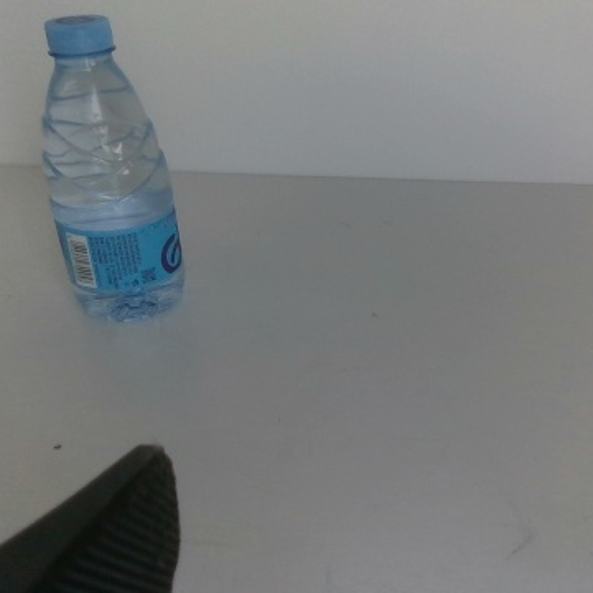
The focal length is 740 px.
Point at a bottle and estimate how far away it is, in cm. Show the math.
Position in the image: (104, 157)
Opposite edges: (47, 179), (164, 156)
Span in pixels = sqrt((164 - 47)^2 + (179 - 156)^2) = 119 px
Physical span ≈ 6.2 cm
Depth = focal length * physical span / span in pixels = 740 * 6.2 / 119 = 38.6 cm
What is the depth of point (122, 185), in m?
0.40
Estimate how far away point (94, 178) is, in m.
0.39
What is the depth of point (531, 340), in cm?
42.2
